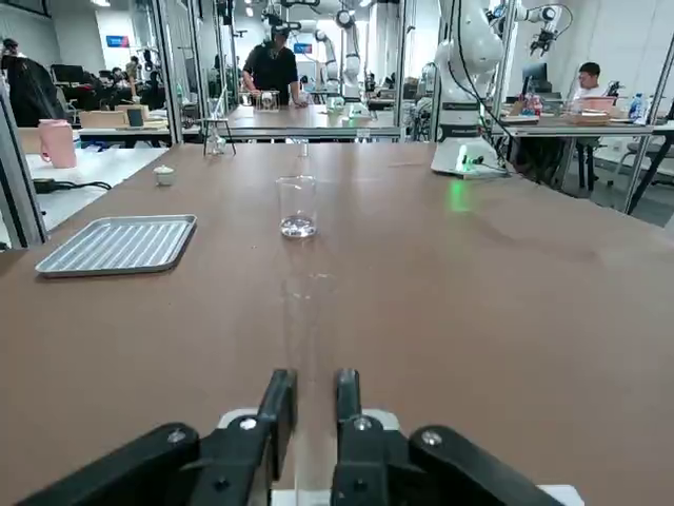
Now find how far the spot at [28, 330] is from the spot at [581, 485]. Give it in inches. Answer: roughly 22.3 in
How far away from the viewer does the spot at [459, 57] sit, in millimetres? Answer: About 1128 mm from the camera.
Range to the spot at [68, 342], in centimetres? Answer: Close to 44.9 cm.
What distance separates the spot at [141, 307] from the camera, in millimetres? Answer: It's roughly 519 mm from the lens.
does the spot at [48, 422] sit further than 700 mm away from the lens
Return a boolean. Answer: False
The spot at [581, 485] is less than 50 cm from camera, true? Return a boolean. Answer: True
